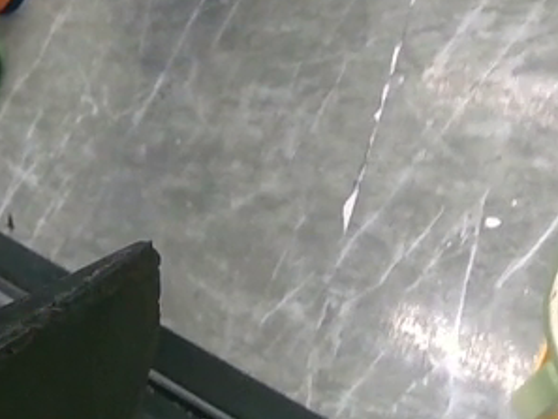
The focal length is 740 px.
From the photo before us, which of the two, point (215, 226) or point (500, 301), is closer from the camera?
point (500, 301)

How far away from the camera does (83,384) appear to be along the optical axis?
12.0 cm

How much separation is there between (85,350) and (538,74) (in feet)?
0.965

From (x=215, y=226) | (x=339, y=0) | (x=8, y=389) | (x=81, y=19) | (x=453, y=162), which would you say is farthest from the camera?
(x=81, y=19)

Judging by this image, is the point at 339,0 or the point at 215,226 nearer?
the point at 339,0

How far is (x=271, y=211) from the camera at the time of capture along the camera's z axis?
45.4cm

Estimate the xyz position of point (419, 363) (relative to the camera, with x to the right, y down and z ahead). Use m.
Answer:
(0.074, 0.080, 0.383)

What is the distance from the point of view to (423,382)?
0.381 m

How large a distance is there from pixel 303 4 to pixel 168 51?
4.64 inches

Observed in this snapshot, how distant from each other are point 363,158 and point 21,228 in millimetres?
321

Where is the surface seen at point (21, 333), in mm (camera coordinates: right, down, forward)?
(-33, 16, 104)

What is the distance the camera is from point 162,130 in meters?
0.522

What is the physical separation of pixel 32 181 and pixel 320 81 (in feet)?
0.917

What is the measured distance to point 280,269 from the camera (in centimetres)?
44.7

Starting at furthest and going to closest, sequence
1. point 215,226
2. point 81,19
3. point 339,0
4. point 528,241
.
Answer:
point 81,19 > point 215,226 > point 339,0 > point 528,241

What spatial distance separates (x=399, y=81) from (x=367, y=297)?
121 millimetres

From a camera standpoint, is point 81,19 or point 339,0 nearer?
point 339,0

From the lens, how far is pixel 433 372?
378 millimetres

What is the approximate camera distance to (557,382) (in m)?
0.259

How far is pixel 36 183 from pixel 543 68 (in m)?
0.411

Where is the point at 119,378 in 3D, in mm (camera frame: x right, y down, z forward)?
(-27, 29, 134)

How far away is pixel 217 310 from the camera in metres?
0.477

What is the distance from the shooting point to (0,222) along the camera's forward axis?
0.633 m
